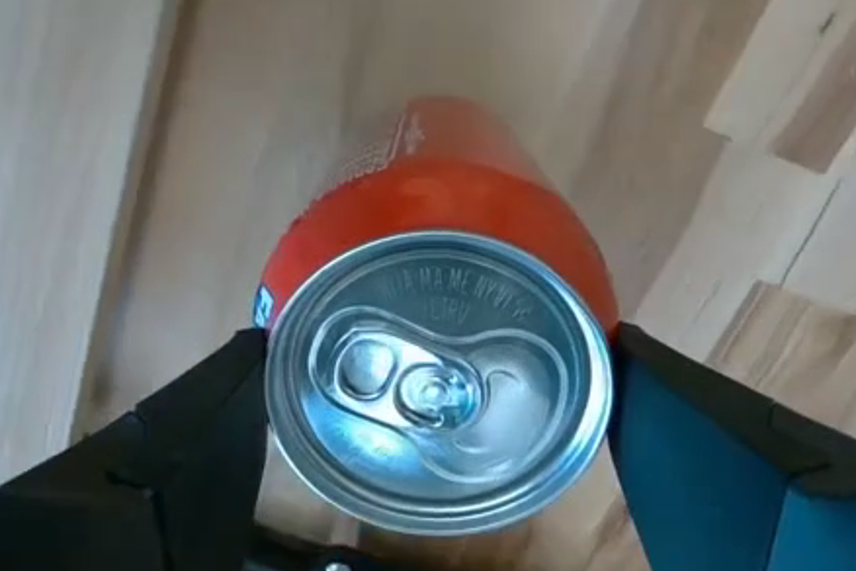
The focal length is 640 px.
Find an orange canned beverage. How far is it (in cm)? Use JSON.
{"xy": [438, 311], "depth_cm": 9.1}
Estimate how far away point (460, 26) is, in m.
0.20
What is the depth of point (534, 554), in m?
0.27
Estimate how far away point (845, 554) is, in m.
0.06
